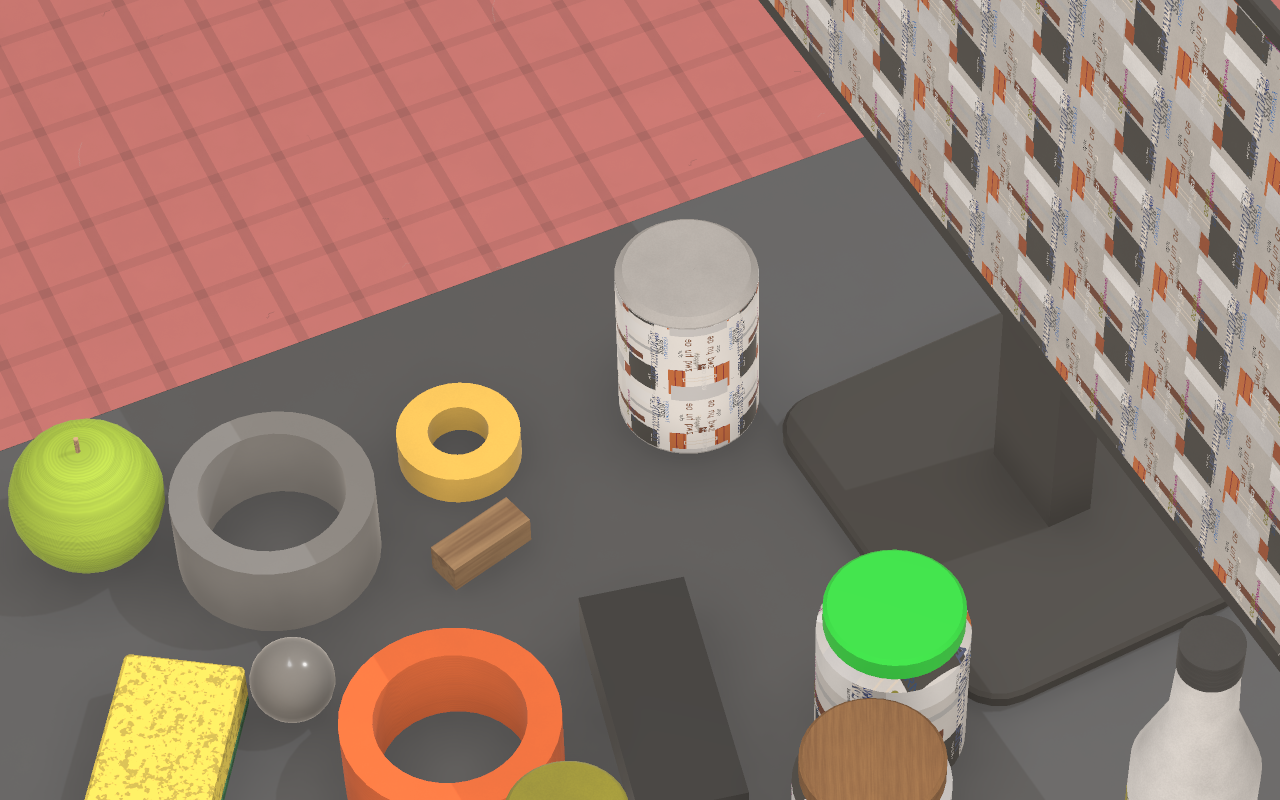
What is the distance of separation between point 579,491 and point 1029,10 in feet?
1.383

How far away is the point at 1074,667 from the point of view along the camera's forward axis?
2.169 m

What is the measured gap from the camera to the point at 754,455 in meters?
2.271

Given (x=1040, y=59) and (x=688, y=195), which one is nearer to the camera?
(x=1040, y=59)

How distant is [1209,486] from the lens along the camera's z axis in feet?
6.537

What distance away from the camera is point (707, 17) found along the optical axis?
333.7cm

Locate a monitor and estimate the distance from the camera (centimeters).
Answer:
(1103, 305), 202.3 centimeters

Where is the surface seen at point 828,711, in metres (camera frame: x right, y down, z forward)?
(0.089, 0.147, 2.046)

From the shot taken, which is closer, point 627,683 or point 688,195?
point 627,683

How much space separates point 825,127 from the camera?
3262mm

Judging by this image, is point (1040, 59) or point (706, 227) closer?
point (1040, 59)

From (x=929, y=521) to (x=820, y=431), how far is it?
0.081 metres

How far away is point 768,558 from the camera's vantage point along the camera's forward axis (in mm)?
2228

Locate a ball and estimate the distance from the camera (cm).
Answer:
(292, 679), 213.8 cm

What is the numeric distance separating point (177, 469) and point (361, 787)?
0.217 meters

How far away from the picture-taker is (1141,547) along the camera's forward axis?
87.19 inches

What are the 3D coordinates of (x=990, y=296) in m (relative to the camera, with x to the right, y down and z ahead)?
(0.174, -0.051, 2.148)

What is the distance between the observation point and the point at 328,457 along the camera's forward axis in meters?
2.221

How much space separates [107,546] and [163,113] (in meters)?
1.138
